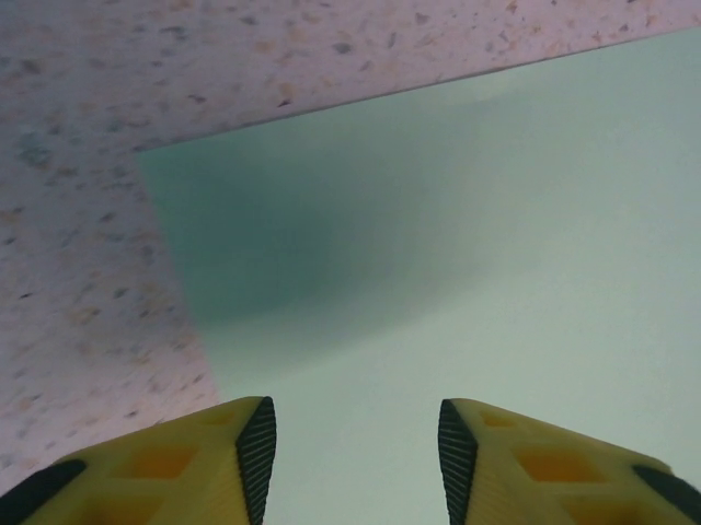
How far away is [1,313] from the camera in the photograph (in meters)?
0.115

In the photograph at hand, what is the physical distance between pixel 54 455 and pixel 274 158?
0.110 m

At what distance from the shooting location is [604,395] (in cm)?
14.0

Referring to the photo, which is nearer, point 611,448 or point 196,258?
point 611,448

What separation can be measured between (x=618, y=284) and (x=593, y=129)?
4.8 centimetres

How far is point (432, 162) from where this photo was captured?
0.380ft

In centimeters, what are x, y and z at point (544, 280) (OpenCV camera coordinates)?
(5.8, 0.6, 12.8)

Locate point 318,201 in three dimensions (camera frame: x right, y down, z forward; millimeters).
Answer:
(-9, -16, 115)

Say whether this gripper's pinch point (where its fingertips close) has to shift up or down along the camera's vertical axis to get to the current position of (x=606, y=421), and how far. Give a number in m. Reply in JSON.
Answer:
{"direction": "down", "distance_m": 0.020}

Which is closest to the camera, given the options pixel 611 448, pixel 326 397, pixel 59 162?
pixel 611 448

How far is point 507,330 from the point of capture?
0.130 m

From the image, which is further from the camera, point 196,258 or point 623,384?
point 623,384

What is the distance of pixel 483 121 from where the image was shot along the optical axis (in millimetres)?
115

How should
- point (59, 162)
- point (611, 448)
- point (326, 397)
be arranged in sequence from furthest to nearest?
point (326, 397)
point (59, 162)
point (611, 448)

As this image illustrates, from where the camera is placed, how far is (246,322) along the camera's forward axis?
0.399ft

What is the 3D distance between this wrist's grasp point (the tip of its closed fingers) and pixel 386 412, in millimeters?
43

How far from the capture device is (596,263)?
0.128 m

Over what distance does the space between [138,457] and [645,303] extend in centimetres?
14.4

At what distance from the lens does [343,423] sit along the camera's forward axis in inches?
5.23

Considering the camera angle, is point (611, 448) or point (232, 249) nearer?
point (611, 448)

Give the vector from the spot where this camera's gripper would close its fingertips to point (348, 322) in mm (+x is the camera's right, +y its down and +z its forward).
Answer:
(-2, -17, 32)

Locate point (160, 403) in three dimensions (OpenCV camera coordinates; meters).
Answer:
(-0.056, 0.042, 0.125)

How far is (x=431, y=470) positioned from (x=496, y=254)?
2.95 inches

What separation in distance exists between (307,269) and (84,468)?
0.229ft

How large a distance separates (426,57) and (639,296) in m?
0.098

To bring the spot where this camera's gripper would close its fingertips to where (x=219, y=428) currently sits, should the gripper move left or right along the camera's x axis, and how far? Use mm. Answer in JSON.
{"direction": "left", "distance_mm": 24}

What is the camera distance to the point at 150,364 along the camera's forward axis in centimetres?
12.2
